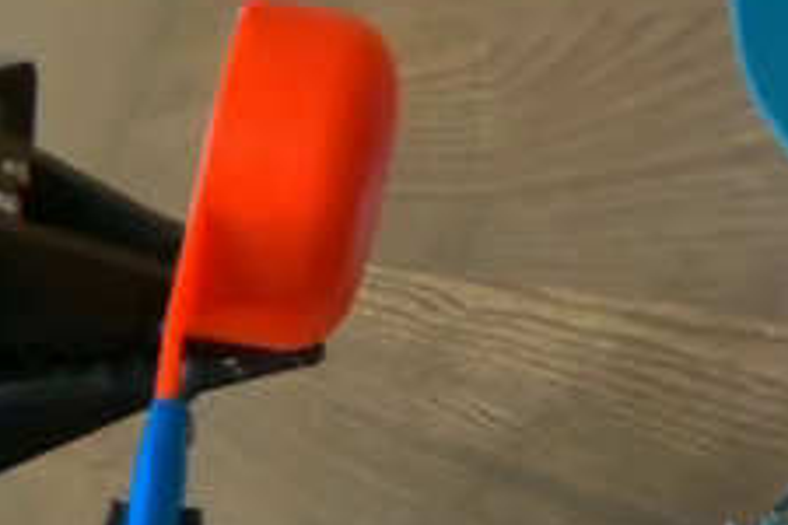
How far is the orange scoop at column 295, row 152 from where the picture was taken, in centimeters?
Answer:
16.7 centimeters
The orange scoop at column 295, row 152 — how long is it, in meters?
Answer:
0.052 meters
